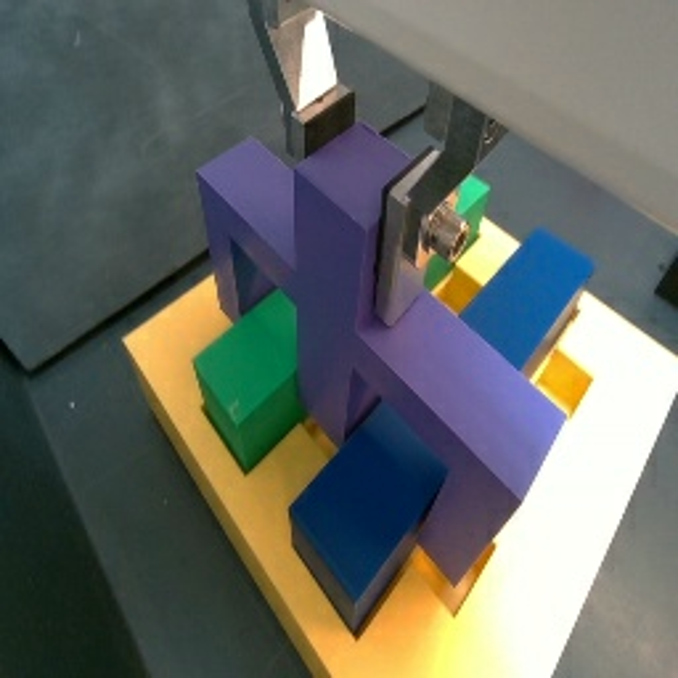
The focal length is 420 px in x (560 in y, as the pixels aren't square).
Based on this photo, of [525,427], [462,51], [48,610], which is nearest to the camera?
[462,51]

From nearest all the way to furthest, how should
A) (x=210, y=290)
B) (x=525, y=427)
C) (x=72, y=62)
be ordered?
(x=525, y=427)
(x=210, y=290)
(x=72, y=62)

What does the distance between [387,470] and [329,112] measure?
102 millimetres

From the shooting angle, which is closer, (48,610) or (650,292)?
(48,610)

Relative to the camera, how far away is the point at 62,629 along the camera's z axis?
16.6cm

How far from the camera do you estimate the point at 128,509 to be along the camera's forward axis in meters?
0.239

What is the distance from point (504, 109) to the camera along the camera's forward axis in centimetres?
6.7

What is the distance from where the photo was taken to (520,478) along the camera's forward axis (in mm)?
120

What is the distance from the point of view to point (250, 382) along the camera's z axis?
18.8 cm

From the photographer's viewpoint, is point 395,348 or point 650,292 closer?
point 395,348

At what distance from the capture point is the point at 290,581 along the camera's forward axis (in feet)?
0.568

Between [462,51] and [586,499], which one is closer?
[462,51]

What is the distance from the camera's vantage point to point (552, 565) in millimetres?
178

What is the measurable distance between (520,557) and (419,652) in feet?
0.182

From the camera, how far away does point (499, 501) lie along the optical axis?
0.407 feet

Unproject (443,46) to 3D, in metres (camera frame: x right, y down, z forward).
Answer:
(0.019, -0.038, 0.070)

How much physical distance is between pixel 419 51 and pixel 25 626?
0.188m

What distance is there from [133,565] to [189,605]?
0.037 metres

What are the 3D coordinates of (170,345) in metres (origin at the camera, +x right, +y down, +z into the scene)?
(-0.090, 0.002, 0.232)

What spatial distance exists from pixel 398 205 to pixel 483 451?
6.0 cm

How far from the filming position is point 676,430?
27.8cm

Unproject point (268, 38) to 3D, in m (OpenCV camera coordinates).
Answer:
(-0.018, -0.065, 0.117)

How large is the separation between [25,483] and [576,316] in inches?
12.33
